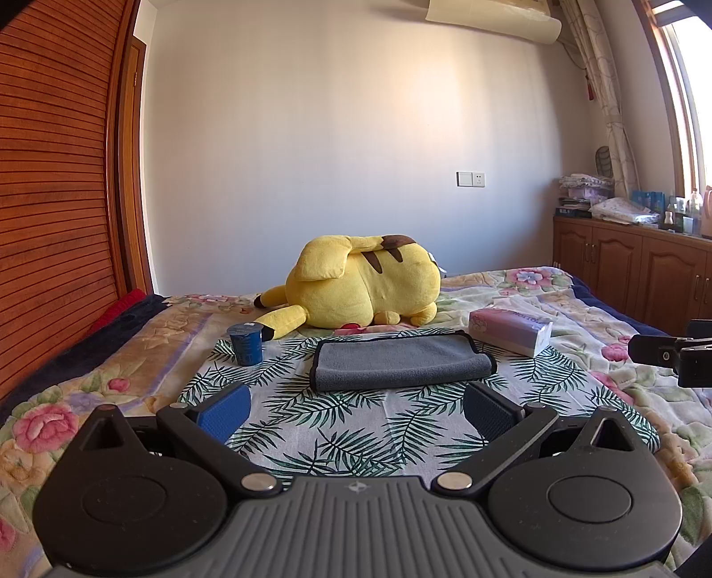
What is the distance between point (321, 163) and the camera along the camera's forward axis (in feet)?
5.316

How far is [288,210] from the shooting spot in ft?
5.524

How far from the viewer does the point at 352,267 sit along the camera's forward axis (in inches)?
30.45

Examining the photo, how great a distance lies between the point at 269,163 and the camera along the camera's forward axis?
1600mm

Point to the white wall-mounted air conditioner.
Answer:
(494, 19)

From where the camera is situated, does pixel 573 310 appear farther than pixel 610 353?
Yes

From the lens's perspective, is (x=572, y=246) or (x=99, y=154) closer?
(x=99, y=154)

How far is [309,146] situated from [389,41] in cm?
80.7

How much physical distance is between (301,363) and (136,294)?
61.4cm

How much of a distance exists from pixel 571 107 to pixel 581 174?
0.583 m

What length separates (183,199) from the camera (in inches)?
63.47

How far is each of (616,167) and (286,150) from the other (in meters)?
1.849

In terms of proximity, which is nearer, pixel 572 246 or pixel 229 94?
pixel 229 94

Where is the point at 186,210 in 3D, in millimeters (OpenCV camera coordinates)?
(-971, -549, 1635)

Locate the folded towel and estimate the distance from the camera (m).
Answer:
(398,363), 0.537 m

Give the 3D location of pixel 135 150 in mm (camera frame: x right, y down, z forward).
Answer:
(-1272, -899, 1411)

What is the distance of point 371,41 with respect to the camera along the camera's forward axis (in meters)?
1.415

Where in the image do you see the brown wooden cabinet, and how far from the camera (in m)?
(631, 262), 1.130 m

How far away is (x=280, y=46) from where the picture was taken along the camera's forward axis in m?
1.388

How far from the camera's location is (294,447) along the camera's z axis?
356 millimetres
